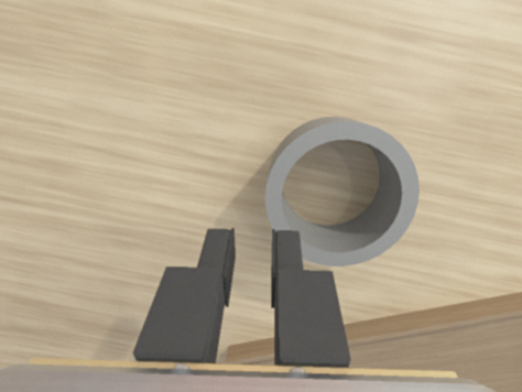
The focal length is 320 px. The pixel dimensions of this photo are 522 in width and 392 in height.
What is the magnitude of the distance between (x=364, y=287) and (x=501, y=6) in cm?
22.5

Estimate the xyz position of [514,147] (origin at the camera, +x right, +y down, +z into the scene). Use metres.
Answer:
(0.186, -0.036, 0.231)

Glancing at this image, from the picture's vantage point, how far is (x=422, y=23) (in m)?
0.210

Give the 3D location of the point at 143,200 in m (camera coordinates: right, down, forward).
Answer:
(-0.097, 0.004, 0.261)

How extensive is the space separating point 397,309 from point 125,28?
0.311 meters

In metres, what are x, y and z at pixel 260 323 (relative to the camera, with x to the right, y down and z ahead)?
(-0.001, 0.118, 0.291)

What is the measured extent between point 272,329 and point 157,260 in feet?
0.403

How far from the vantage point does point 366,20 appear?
212mm

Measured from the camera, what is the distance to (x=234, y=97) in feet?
0.760

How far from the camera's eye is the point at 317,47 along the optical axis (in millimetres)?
218

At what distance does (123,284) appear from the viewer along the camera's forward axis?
28.7 centimetres

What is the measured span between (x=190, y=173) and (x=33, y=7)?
154 millimetres

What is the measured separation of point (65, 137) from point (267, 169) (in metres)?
0.159

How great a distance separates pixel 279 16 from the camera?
0.214 metres

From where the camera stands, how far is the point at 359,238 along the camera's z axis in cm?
22.3

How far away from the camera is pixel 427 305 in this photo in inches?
10.84

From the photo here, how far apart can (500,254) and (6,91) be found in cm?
40.9

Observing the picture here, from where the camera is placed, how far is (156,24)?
0.220 metres
